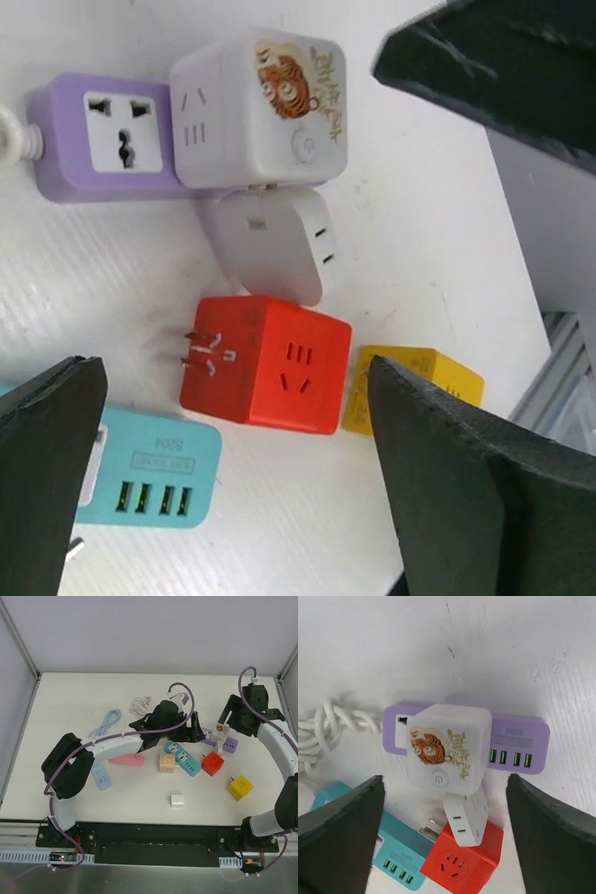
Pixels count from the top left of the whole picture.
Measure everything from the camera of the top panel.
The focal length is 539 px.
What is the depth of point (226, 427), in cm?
30.4
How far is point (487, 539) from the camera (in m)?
0.08
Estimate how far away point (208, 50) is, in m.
0.21
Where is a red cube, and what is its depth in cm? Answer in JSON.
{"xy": [268, 363], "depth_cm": 24.2}
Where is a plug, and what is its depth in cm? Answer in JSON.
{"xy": [263, 111], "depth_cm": 20.3}
